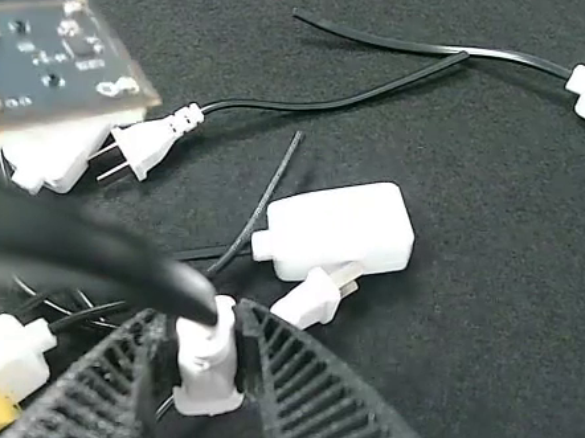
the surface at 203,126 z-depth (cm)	26.6
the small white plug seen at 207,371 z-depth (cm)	12.1
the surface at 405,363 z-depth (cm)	20.8
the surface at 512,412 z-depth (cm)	19.9
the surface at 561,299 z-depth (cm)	22.0
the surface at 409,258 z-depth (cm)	22.1
